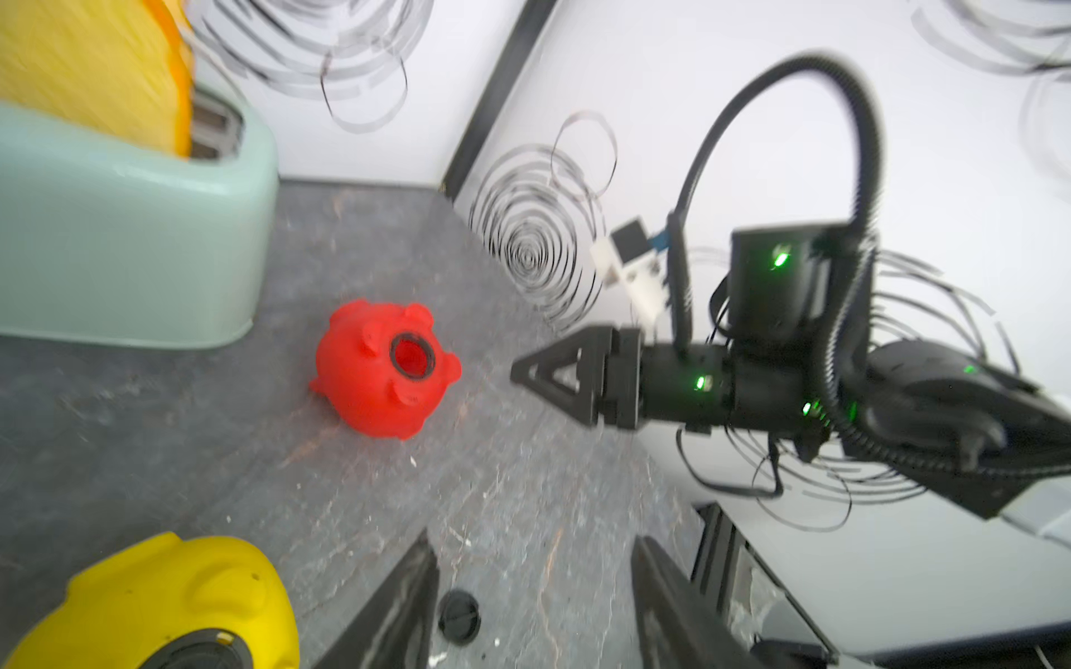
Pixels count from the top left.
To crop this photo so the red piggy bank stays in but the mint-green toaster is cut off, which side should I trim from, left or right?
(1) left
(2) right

1

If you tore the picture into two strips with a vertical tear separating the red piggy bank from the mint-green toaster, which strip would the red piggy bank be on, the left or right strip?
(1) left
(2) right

2

